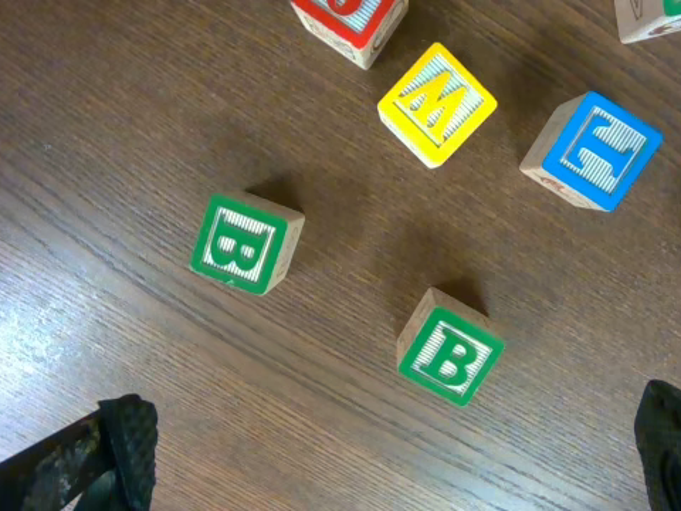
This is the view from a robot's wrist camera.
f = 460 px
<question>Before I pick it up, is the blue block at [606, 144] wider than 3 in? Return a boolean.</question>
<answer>False</answer>
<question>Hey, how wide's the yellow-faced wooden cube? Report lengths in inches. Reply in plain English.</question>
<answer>It measures about 1.2 in.</answer>
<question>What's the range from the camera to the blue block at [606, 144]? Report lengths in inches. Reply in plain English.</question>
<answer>About 6.1 in from the camera.</answer>
